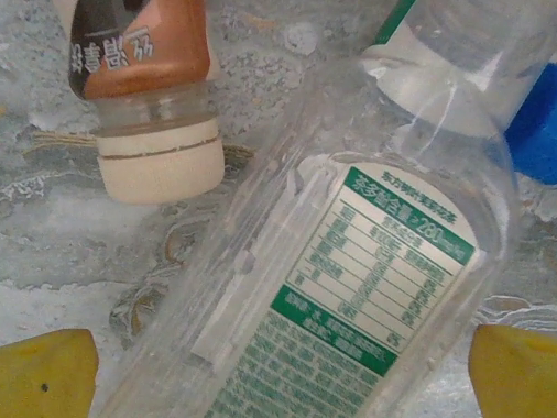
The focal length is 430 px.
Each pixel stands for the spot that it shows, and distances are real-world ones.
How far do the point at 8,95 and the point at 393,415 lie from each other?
0.13m

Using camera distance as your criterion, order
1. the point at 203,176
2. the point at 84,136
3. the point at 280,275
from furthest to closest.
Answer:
the point at 84,136
the point at 203,176
the point at 280,275

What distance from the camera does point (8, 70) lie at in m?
0.12

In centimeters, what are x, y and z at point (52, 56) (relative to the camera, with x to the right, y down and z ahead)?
(-6.7, -4.5, 12.5)

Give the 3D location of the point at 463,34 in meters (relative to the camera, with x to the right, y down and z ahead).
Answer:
(0.042, -0.039, 0.095)

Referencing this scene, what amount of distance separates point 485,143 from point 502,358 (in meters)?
0.04

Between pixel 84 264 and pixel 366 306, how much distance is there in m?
0.09

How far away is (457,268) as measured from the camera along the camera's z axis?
82mm

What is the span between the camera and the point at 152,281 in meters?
0.14

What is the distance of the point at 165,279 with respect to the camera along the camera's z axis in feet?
0.45

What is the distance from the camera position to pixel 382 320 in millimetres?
82

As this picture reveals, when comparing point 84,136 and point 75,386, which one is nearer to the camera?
point 75,386

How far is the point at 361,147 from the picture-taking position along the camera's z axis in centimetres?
8.2

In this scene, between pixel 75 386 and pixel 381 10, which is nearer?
pixel 75 386

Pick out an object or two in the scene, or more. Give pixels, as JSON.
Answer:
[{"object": "clear bottle", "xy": [358, 277]}]

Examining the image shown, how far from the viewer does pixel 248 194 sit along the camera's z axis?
8.9 centimetres

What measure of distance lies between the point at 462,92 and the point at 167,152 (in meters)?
0.07

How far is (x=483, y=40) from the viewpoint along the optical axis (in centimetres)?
9.6
